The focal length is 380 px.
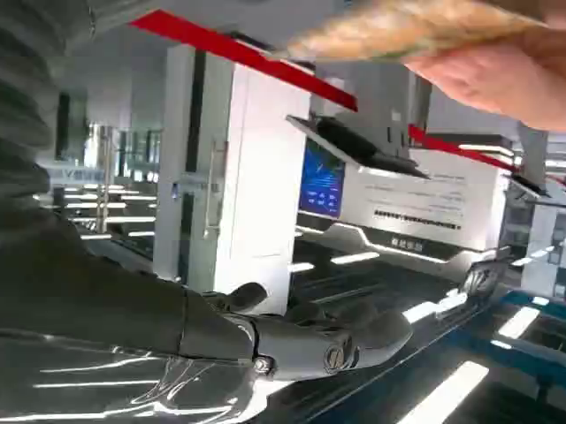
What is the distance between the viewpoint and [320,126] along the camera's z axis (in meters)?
1.135

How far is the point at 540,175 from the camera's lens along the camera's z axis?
2.824m

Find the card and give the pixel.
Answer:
[401,32]

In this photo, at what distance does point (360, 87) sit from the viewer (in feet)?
3.726

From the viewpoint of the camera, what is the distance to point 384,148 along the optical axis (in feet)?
3.572

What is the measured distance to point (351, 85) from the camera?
115.7 cm
